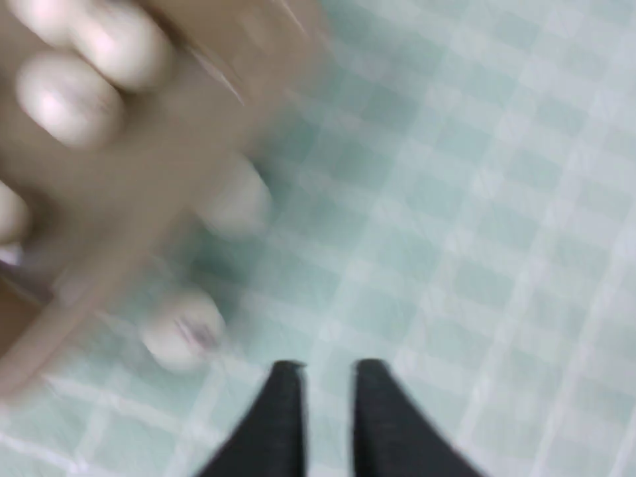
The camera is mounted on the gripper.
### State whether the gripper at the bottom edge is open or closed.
The gripper looks open, with a visible gap between its two dark fingers.

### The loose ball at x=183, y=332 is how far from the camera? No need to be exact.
about 0.29m

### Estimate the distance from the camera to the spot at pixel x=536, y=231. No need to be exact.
about 0.35m

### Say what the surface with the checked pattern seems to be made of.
It looks like fabric, probably a checked tablecloth.

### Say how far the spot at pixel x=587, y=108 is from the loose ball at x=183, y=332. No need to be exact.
about 0.27m

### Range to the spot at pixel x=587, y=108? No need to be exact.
about 0.37m

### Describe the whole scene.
A blurry view shows a pale green and white checked surface with a brown container at the upper left holding several pale, round objects. Two more pale, roundish objects lie on the checked surface beside the container. The dark fingers of a gripper reach in from the bottom edge.

